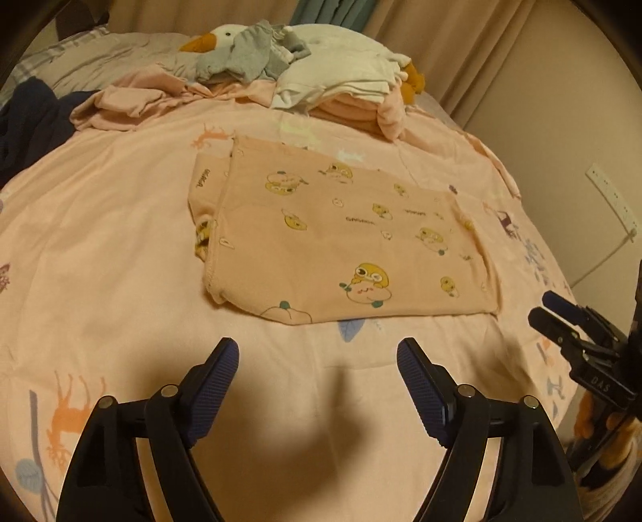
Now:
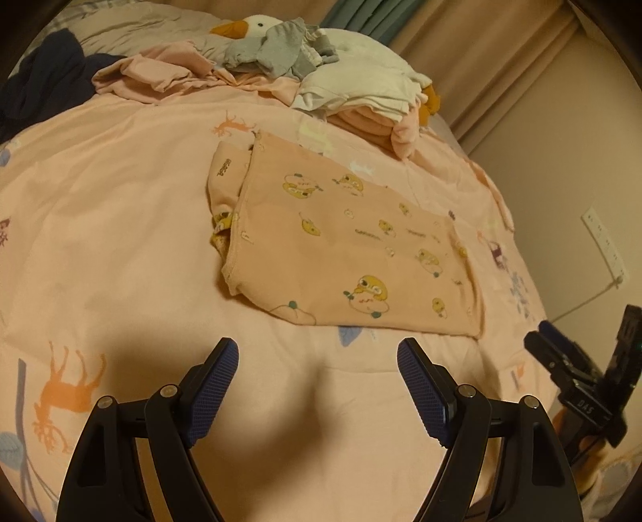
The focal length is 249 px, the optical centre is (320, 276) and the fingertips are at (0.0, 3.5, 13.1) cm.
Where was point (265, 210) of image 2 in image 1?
[243, 213]
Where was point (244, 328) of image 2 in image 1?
[235, 335]
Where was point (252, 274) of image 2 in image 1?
[235, 279]
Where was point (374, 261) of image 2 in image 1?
[370, 247]
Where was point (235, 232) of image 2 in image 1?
[213, 240]
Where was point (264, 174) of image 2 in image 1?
[244, 177]
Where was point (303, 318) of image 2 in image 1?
[298, 317]
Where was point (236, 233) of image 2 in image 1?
[214, 240]
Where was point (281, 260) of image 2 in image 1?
[266, 261]
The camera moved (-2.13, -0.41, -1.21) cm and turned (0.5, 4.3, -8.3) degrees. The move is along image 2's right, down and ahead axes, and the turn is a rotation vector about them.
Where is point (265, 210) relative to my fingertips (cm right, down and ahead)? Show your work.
In image 1: (243, 213)
Lens distortion: small
With the camera's turn undone = (243, 213) rotated by (-0.5, -4.3, 8.3) degrees = (232, 202)
Shift in x = 232 − 265 = -33 px
Pixels from centre = 232 − 320 = -88 px
Depth = (focal length × move right − pixels from centre × move ahead) ÷ shift = (249 × (-2.13) − (-88) × (-1.21)) ÷ (-33) = (-530.37 − 106.48) ÷ (-33) = -636.85 ÷ (-33) = 19.3 cm
Right of the camera ≈ -4.5 cm
Down from the camera ≈ -5.3 cm
From the fingertips = (right, down, depth) − fingertips = (-4.5, -5.3, 19.3) − (0.0, 3.5, 13.1) = (-4.5, -8.8, 6.2) cm
If I closed now, would that point be between the fingertips? no
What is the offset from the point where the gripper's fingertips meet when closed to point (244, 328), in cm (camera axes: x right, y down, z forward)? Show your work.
In image 1: (235, 335)
Lens distortion: small
With the camera's turn undone = (235, 335) rotated by (-0.5, -4.3, 8.3) degrees = (205, 324)
Shift in x = 205 − 244 = -39 px
Pixels from centre = 205 − 320 = -115 px
Depth = (focal length × move right − pixels from centre × move ahead) ÷ shift = (249 × (-2.13) − (-115) × (-1.21)) ÷ (-39) = (-530.37 − 139.15) ÷ (-39) = -669.52 ÷ (-39) = 17.2 cm
Right of the camera ≈ -5.5 cm
Down from the camera ≈ 3.8 cm
From the fingertips = (right, down, depth) − fingertips = (-5.5, 3.8, 17.2) − (0.0, 3.5, 13.1) = (-5.5, 0.3, 4.1) cm
If I closed now, would that point be between the fingertips? no
